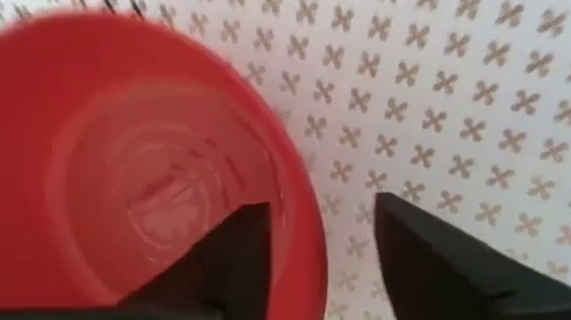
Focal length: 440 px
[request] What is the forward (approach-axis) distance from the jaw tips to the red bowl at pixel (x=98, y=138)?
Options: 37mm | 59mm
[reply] 37mm
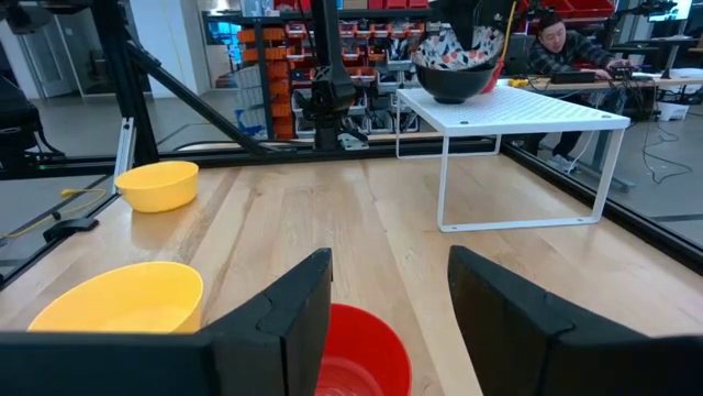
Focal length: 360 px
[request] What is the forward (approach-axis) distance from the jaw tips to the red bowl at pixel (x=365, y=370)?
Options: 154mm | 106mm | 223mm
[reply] 106mm
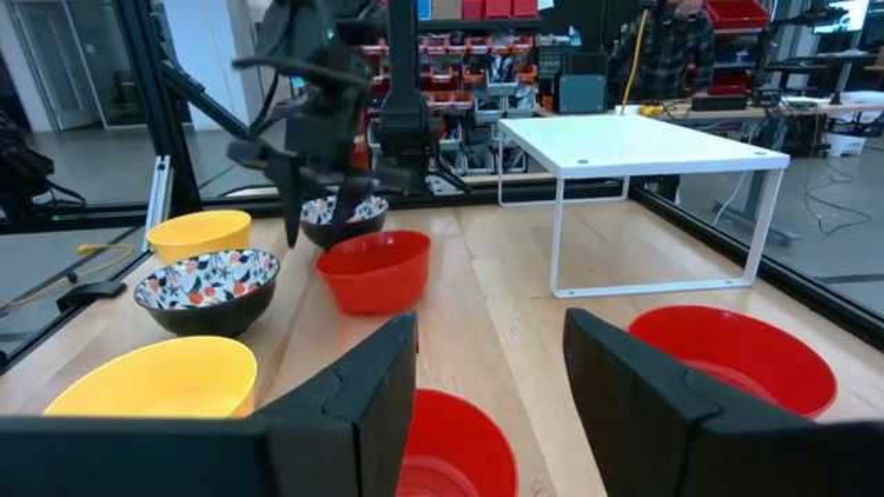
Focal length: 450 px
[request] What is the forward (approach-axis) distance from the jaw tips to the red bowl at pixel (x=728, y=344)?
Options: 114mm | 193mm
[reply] 193mm
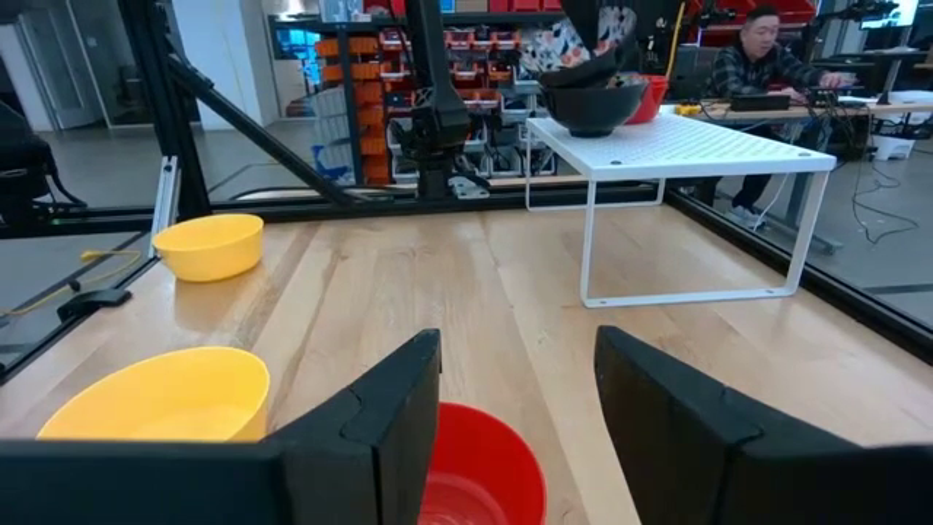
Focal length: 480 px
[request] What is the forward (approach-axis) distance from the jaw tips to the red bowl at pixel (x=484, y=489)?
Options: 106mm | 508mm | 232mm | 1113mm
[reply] 106mm
